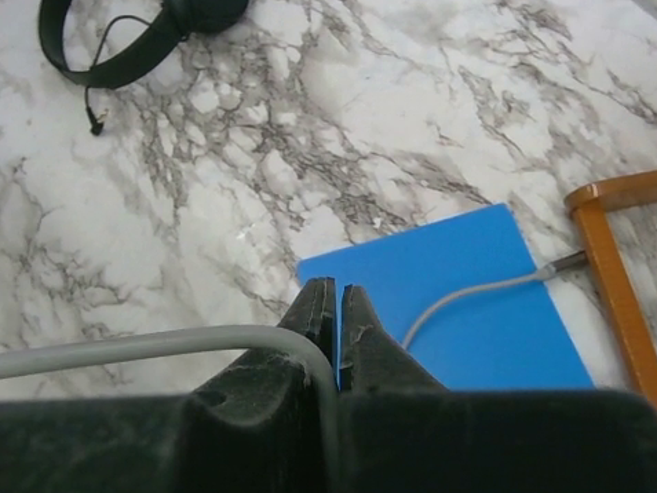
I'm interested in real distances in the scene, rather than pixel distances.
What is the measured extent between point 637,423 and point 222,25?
46.0 cm

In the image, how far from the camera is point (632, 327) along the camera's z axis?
1.096 ft

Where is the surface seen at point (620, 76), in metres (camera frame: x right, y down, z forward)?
(0.240, -0.140, 0.421)

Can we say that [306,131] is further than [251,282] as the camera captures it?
Yes

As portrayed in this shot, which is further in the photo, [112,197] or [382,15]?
[382,15]

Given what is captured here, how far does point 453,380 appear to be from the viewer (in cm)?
34.3

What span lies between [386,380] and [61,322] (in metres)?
0.362

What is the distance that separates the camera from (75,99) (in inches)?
17.48

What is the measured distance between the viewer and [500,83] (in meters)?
0.425

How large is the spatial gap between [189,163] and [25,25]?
0.206 metres

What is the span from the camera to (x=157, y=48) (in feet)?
1.337

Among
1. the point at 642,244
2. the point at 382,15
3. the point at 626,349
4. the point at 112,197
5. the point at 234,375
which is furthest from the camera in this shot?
the point at 382,15

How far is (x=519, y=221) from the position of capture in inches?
15.23

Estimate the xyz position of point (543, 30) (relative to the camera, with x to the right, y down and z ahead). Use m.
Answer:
(0.182, -0.183, 0.440)

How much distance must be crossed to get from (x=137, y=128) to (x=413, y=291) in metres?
0.251

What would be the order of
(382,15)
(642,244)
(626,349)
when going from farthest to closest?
1. (382,15)
2. (642,244)
3. (626,349)

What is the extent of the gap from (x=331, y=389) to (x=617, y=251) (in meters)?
0.332

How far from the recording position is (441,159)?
40.7cm

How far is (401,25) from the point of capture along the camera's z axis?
0.449 m

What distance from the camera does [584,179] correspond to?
0.394 m

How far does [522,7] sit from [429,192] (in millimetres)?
197

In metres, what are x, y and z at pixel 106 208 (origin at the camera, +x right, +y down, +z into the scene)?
(-0.165, -0.028, 0.411)

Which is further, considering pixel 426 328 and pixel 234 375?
pixel 426 328
